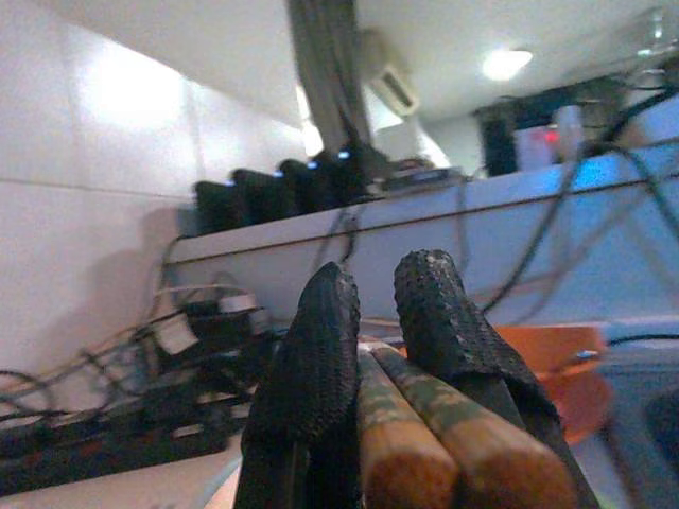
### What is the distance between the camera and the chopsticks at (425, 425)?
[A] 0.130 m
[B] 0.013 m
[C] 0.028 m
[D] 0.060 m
[D] 0.060 m

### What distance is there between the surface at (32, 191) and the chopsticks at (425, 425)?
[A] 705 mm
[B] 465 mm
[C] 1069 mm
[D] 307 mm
[A] 705 mm

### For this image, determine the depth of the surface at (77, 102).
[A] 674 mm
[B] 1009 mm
[A] 674 mm

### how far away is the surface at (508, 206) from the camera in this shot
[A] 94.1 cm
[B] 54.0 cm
[B] 54.0 cm

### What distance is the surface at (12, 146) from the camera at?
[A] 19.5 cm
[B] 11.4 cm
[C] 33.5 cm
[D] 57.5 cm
[D] 57.5 cm

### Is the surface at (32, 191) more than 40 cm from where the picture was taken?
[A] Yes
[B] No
[A] Yes

